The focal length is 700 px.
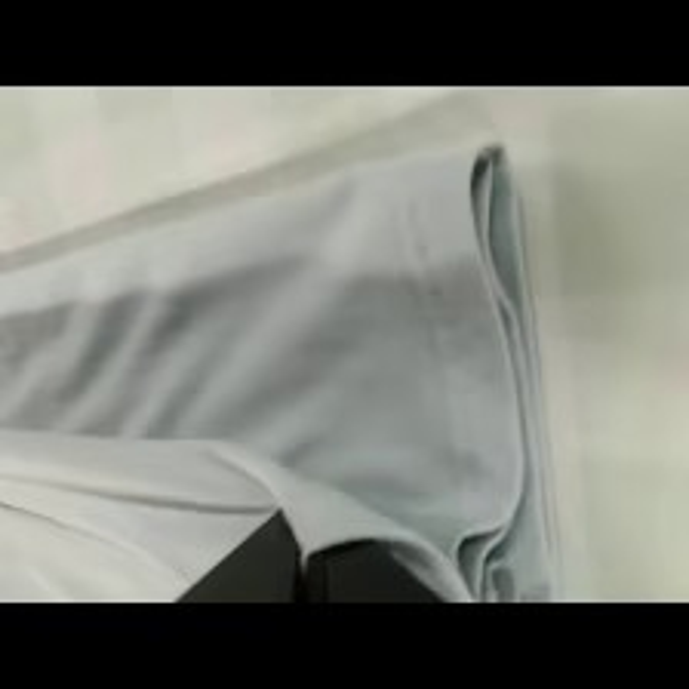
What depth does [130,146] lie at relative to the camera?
0.261 m

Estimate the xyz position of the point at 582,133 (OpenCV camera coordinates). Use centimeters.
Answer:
(6.7, -5.9, 16.6)

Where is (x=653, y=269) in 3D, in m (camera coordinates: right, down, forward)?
(0.083, -0.027, 0.165)

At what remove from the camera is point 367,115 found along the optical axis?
199 millimetres

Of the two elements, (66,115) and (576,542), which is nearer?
(576,542)

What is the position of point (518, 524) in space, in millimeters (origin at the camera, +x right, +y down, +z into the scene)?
(62, 40, 199)

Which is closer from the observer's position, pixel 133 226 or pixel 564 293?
pixel 564 293

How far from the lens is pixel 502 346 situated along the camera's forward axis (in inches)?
7.58

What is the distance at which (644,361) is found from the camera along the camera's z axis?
0.562 ft

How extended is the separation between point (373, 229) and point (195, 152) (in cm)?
7.7

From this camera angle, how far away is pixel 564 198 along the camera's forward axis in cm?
17.3

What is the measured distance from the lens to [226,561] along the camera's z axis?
0.150 metres

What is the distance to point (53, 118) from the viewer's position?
0.284 m

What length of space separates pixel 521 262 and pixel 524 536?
77 millimetres

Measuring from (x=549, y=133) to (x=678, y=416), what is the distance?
75 mm

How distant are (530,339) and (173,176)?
0.455 ft

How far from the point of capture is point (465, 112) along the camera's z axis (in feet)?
0.597

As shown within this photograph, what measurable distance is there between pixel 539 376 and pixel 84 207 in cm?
19.3

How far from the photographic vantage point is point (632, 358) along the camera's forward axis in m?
0.173

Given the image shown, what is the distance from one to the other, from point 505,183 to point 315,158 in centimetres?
6.0
